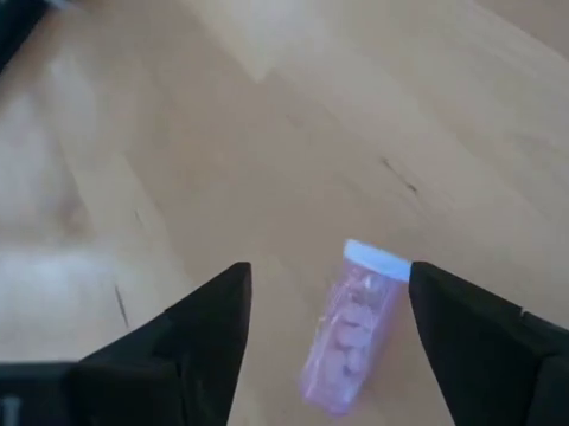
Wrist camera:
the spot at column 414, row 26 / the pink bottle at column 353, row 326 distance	13 cm
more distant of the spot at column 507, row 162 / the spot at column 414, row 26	The spot at column 414, row 26
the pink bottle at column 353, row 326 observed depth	16 cm
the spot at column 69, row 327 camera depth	25 cm
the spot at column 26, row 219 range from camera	30 cm
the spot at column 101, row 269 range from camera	25 cm
